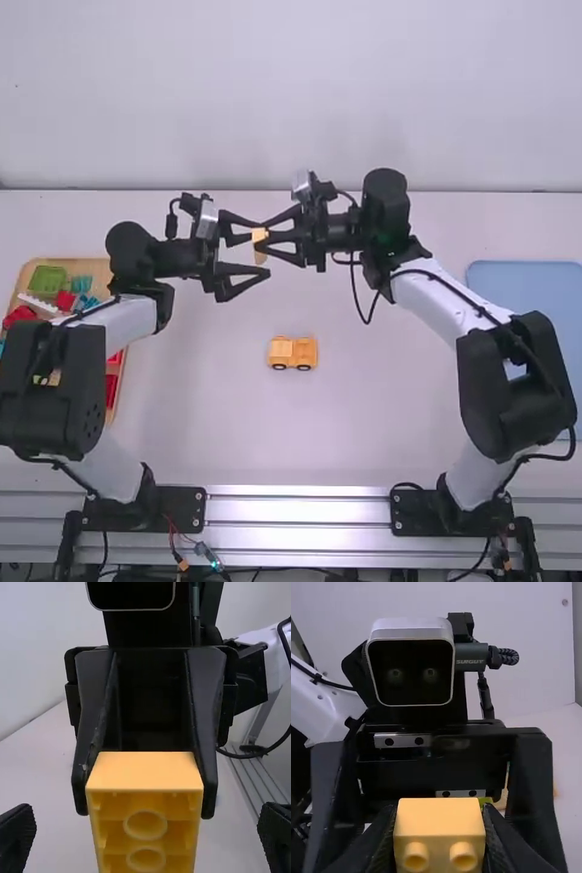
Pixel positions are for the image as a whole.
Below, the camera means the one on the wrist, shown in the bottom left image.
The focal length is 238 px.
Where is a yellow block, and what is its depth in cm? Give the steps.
Position in the image: (144, 772)
Edges: (88, 812), (200, 812)
Apparent size = 200 - 88 = 112 px
Physical size ≈ 3.0 cm
Distance = focal length · physical size / apparent size = 238 · 3.0 / 112 = 6.4 cm
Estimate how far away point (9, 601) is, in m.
0.527
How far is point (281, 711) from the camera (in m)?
0.846
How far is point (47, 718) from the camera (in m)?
0.788
